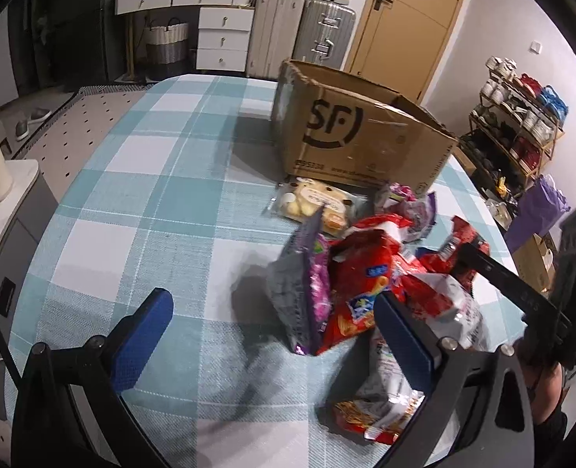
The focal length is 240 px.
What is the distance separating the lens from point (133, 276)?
0.552 ft

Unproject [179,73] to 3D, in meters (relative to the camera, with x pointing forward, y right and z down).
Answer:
(1.368, -0.791, -1.191)

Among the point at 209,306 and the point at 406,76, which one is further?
the point at 406,76

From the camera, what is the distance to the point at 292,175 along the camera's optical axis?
262mm

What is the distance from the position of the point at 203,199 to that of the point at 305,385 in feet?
0.638

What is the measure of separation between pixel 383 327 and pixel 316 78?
1.114 feet

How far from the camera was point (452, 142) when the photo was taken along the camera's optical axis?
222mm

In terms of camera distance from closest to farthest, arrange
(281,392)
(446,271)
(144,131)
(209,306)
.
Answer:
(281,392), (209,306), (446,271), (144,131)

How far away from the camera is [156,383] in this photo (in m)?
0.128

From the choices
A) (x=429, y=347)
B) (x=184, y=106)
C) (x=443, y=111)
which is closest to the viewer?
(x=429, y=347)

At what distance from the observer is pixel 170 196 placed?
0.224 m

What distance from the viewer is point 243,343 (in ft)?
0.537

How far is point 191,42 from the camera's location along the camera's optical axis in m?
1.224

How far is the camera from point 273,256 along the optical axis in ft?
0.699

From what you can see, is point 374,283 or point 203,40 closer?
point 374,283

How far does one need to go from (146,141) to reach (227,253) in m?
0.205

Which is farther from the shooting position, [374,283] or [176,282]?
[176,282]

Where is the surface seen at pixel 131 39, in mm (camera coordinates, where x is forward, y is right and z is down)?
(1053, -1144, -1458)

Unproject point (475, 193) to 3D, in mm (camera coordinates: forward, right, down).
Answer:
(403, 414, -82)

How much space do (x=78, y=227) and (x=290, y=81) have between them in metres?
0.277

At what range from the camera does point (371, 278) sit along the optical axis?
14.8 cm

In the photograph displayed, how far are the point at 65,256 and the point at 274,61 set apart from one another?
169.8 centimetres

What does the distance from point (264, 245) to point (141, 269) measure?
0.112 metres
